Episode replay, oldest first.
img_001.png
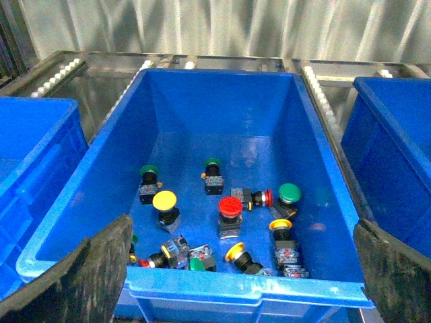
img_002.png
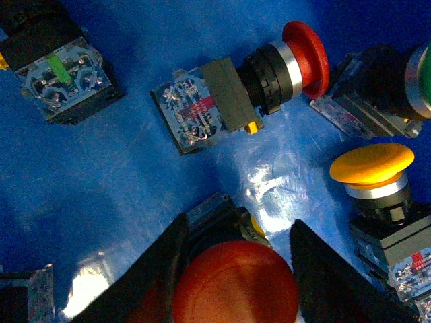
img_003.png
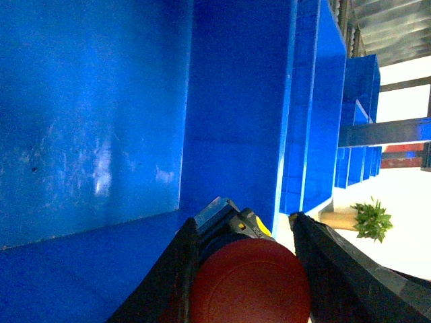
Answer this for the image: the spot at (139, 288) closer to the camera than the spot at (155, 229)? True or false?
True
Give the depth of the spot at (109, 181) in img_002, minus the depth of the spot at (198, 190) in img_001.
-42.0 centimeters
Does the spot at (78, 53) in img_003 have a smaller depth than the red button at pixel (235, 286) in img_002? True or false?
False
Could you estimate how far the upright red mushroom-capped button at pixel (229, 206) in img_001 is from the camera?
43.8 centimeters
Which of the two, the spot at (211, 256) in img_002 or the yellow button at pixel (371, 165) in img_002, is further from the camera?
The yellow button at pixel (371, 165) in img_002
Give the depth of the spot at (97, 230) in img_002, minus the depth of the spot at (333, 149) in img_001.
-41.7 centimeters
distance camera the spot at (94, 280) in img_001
7.3 centimeters
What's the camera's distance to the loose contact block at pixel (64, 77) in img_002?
11.3 centimeters
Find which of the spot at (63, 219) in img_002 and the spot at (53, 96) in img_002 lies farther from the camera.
The spot at (63, 219) in img_002
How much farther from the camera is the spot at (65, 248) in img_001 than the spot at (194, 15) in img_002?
16.0 centimeters
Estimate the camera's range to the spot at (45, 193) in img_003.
26.6 centimeters
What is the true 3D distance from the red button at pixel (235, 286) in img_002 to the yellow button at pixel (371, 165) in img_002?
9.1 centimeters
